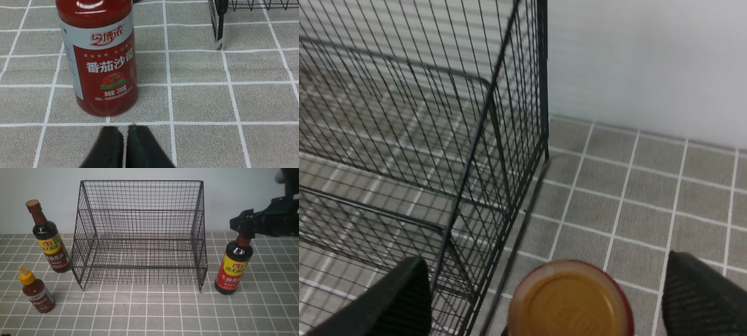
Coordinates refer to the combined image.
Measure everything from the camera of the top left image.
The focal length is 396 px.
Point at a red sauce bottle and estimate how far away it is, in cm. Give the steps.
Position in the image: (99, 24)
Opposite edges: (56, 6), (132, 2)
Apparent size = √((132 - 56)² + (6 - 2)²) = 76 px
Actual size ≈ 5.0 cm
Depth = focal length × actual size / apparent size = 396 × 5.0 / 76 = 26.1 cm
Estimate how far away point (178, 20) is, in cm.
40.3
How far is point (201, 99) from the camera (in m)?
0.320
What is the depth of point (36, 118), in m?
0.317
